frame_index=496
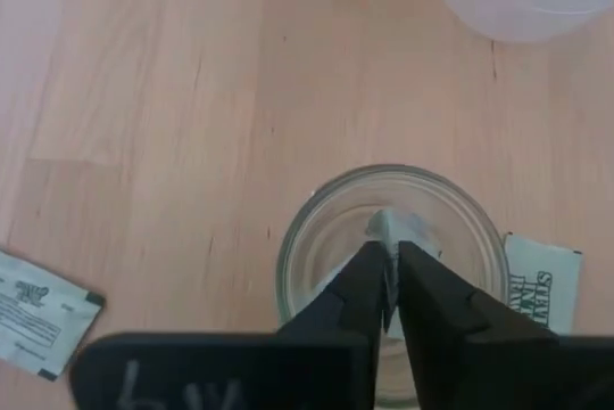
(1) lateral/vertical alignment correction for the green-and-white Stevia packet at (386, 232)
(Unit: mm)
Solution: Shift 1 mm to the right and 7 mm up.
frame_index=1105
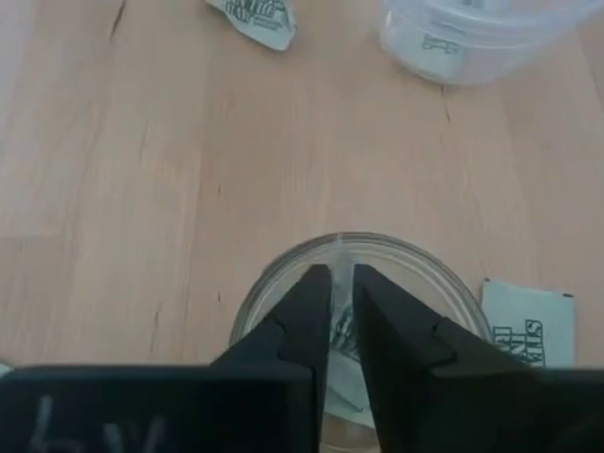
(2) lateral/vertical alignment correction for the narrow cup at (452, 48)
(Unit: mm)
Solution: Move 51 mm to the right and 65 mm up.
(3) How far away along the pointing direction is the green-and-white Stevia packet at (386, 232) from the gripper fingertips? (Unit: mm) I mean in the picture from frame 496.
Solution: About 8 mm along the axis.
